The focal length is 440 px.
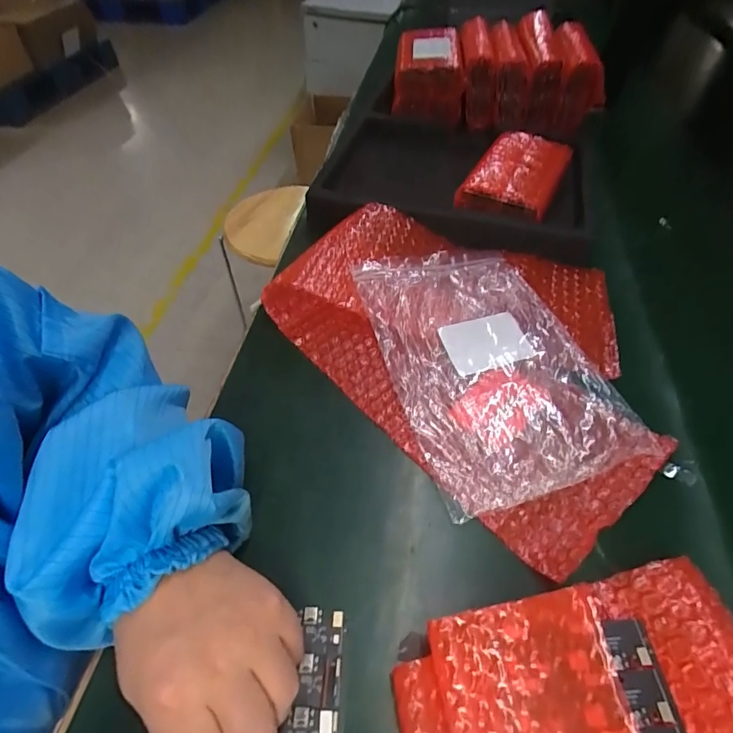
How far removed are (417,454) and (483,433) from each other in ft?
0.167

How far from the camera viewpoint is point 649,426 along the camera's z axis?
1.041 ft

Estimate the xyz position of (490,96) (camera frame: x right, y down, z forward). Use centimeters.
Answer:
(16.0, -35.0, 57.5)

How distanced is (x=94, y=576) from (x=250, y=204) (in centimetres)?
103.0

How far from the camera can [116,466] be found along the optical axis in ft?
0.707

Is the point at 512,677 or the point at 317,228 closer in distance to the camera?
the point at 512,677

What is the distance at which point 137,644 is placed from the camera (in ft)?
0.655

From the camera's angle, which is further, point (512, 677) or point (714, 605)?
point (714, 605)

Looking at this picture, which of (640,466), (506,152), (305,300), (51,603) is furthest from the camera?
(506,152)

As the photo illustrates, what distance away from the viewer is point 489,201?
1.504ft

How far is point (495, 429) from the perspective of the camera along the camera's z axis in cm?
32.1

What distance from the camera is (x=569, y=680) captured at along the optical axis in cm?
21.3

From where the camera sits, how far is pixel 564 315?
39.9 centimetres

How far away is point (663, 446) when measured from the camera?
30.7 centimetres

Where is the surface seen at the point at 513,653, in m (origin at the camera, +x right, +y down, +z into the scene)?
(0.072, 0.140, 0.216)

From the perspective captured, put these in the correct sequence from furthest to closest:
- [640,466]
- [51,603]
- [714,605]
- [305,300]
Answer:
1. [305,300]
2. [640,466]
3. [714,605]
4. [51,603]

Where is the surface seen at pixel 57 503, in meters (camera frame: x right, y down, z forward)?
(-0.152, 0.068, 0.218)

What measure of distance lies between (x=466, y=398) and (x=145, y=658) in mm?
249

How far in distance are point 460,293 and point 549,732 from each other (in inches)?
12.29

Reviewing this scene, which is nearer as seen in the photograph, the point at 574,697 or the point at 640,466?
the point at 574,697

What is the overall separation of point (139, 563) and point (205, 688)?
0.068 m

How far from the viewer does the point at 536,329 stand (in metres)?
0.378

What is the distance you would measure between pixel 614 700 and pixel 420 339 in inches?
10.08
